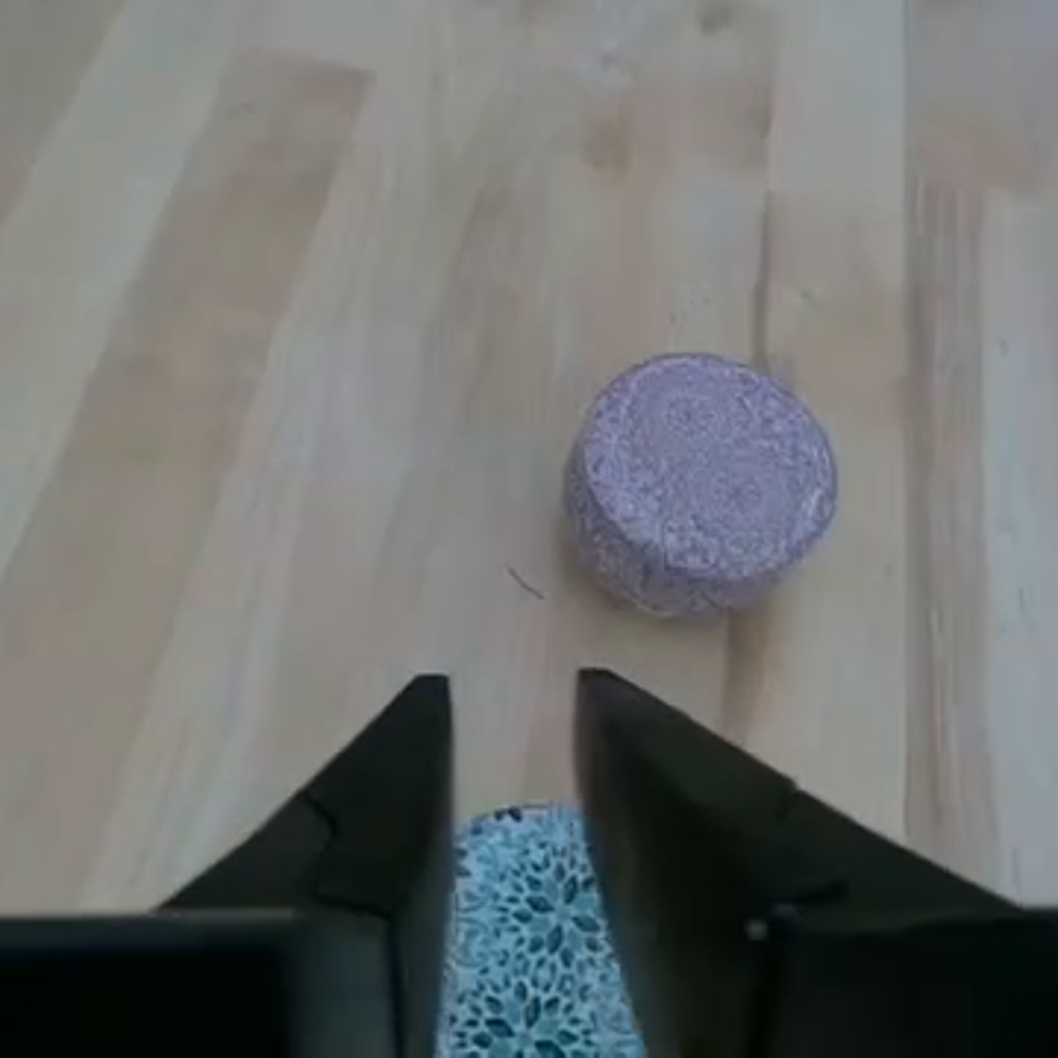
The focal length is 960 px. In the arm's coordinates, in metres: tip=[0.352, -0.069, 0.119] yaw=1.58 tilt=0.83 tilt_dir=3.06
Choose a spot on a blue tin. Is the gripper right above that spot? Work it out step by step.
Blue tin: at (527, 956)
Spot straight below the gripper: (406, 867)
Error right in the picture ≈ 0.019 m
Error up in the picture ≈ -0.021 m
Picture right, in the arm's axes = (cos(yaw), sin(yaw)) = (cos(1.58), sin(1.58)) = (-0.009, 1.000)
Picture up, in the arm's axes = (-sin(yaw), cos(yaw)) = (-1.000, -0.009)
Move = error right * picture right + error up * picture up = 0.019 * (-0.009, 1.000) + (-0.021) * (-1.000, -0.009) = (0.021, 0.019) m
Goal = tip + move = (0.352, -0.069) + (0.021, 0.019) = (0.373, -0.050) m
Distance to move = sqrt(0.021^2 + 0.019^2) = 0.028 m
Lined up (within 0.02 m)? 0.028 >= 0.02, so no
